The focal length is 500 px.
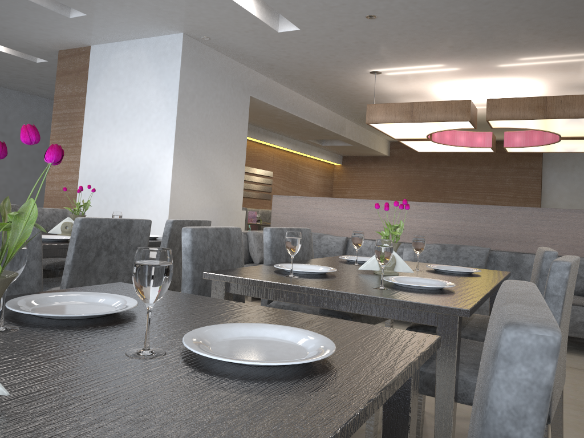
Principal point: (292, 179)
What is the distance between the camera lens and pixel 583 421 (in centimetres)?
222

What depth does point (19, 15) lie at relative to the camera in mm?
4716

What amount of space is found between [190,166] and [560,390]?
4135 millimetres

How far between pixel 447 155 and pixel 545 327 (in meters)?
10.5

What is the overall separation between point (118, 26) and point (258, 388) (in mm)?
4870

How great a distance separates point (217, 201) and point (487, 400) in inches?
203

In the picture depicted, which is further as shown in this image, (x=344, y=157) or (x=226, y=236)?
(x=344, y=157)

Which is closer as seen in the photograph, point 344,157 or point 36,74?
point 36,74

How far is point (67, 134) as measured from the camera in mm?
5560

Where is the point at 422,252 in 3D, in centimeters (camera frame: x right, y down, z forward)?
(114, 64, 439)

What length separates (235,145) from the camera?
5.73 metres

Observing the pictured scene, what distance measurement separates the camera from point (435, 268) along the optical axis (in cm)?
202

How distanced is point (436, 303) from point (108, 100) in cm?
479

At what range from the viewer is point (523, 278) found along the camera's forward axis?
4.08m

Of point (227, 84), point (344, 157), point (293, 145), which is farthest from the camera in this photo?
point (344, 157)

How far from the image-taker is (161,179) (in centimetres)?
486

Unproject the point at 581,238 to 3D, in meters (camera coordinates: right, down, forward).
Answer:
(2.35, 0.48, 4.09)

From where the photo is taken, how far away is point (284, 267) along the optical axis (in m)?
1.75

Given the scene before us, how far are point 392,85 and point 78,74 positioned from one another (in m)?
3.70

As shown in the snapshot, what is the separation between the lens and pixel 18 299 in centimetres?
89

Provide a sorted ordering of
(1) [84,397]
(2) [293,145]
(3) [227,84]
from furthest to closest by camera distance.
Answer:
(2) [293,145] > (3) [227,84] > (1) [84,397]

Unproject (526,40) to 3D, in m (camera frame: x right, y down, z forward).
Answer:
(2.10, -1.24, 4.52)
